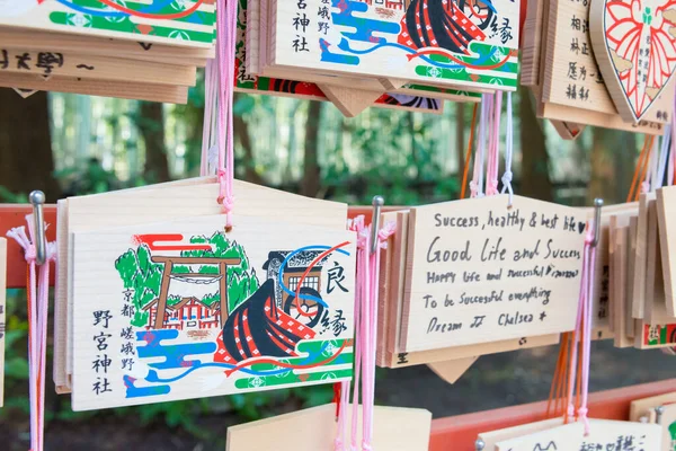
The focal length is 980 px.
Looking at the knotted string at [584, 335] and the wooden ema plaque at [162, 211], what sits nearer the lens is the wooden ema plaque.
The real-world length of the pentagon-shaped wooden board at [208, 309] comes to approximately 13.3 cm.
